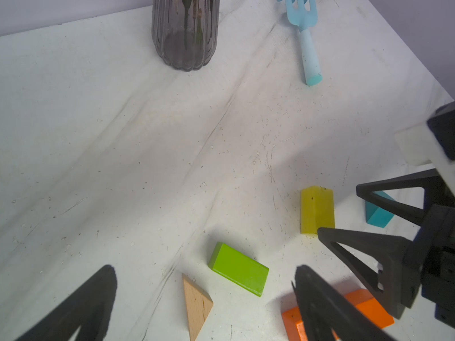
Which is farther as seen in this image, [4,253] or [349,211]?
[349,211]

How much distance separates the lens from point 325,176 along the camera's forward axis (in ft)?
1.050

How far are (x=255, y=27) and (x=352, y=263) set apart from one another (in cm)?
39.7

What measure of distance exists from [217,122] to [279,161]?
111mm

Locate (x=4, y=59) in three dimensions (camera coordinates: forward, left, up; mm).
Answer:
(237, 316, 147)

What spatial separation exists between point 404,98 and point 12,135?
67.0cm

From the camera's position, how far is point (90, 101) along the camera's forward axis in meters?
0.253

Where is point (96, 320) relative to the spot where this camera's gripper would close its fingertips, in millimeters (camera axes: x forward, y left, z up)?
(-19, 45, -10)

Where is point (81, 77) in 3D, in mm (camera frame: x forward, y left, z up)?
(259, 215, 128)

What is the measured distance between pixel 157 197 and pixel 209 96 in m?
0.171

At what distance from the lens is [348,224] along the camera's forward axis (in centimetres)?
30.5

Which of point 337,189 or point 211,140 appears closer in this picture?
point 211,140

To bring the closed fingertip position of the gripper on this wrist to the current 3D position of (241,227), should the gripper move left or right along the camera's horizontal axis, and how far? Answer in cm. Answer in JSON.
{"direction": "right", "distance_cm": 2.7}

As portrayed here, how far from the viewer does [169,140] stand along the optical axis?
26.8 cm

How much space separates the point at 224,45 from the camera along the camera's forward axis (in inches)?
13.61

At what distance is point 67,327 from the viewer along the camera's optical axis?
5.9cm

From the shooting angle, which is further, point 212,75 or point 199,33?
point 212,75

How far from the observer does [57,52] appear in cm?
26.1

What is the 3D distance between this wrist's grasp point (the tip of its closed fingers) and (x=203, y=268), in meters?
0.153

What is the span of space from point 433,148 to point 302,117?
20.8 centimetres

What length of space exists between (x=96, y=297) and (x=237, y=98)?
30.0 centimetres

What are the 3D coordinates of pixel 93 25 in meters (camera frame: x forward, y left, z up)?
(0.289, 0.219, 0.222)

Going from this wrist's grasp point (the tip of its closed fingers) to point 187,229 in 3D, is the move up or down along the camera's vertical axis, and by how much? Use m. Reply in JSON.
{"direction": "down", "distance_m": 0.020}

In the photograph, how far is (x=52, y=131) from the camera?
0.751ft

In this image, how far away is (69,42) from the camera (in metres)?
0.270

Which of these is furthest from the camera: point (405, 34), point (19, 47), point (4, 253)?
point (405, 34)

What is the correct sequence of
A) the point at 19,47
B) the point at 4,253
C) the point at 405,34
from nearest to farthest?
the point at 4,253
the point at 19,47
the point at 405,34
